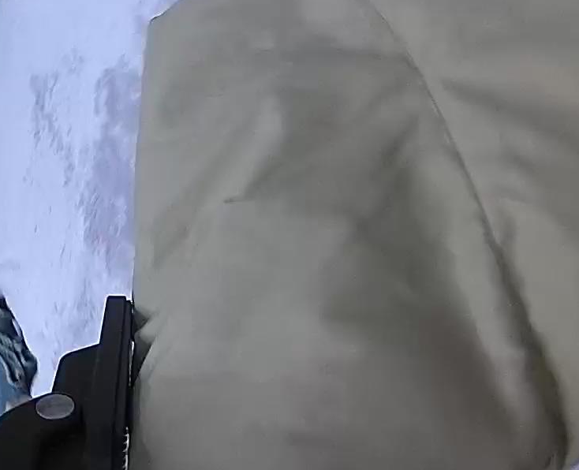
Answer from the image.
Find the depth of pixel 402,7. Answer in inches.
4.8 inches
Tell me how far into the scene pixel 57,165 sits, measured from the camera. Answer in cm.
51.8 centimeters
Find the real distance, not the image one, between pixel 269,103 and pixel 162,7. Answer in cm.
20.3 centimeters
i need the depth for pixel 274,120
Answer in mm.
114 millimeters
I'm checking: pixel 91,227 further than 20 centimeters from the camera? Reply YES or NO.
YES
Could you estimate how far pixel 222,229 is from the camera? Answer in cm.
10.4 centimeters
